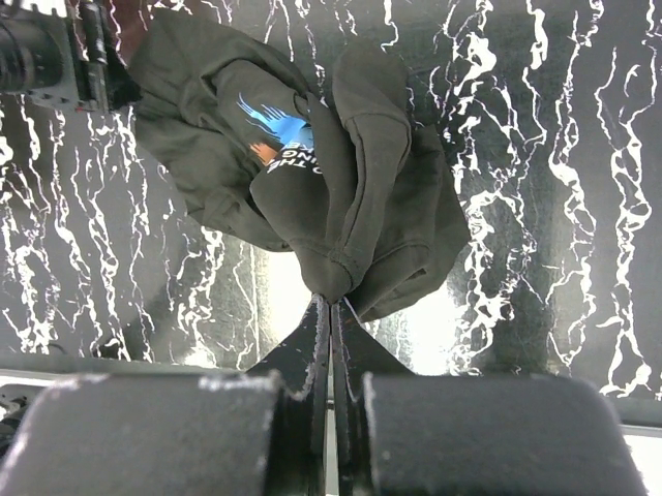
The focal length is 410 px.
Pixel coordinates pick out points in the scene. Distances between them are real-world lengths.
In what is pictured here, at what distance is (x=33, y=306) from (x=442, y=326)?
56.4 cm

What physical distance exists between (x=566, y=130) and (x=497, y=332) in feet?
0.707

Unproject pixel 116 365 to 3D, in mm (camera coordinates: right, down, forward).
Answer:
(-305, 157, 559)

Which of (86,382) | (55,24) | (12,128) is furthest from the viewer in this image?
(12,128)

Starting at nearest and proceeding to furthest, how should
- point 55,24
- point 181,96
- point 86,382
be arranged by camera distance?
point 86,382 → point 55,24 → point 181,96

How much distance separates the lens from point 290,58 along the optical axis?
43.3 centimetres

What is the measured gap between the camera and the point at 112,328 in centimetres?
54.9

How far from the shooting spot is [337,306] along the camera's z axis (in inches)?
5.24

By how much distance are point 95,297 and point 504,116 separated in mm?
550

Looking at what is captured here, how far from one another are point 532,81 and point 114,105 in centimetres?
42.3

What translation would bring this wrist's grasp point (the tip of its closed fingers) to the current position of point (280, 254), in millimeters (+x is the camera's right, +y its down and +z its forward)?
(-62, -17, 326)

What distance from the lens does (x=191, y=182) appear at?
0.452 meters

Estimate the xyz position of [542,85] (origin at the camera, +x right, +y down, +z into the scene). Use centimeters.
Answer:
(20.0, -16.1, 38.6)

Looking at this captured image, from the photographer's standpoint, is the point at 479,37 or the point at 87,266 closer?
the point at 479,37

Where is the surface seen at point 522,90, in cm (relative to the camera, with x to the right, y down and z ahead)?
(18.3, -15.8, 39.1)

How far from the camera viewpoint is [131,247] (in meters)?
0.519

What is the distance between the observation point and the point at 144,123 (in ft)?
1.474

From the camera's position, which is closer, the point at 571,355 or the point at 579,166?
the point at 579,166

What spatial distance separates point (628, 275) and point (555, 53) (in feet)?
0.748

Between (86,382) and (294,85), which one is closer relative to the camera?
(86,382)

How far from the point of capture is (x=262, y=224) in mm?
419

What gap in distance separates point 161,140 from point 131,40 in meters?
0.139

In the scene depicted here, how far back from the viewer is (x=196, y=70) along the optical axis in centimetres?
40.8

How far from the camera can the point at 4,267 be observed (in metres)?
0.572

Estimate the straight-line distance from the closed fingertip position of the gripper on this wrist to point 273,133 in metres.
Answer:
0.270

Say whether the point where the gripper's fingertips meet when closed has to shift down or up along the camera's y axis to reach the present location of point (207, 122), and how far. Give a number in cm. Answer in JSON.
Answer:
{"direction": "up", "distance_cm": 15.4}

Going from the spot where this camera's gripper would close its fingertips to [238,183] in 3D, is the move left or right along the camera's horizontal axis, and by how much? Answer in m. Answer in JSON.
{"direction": "left", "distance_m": 0.100}
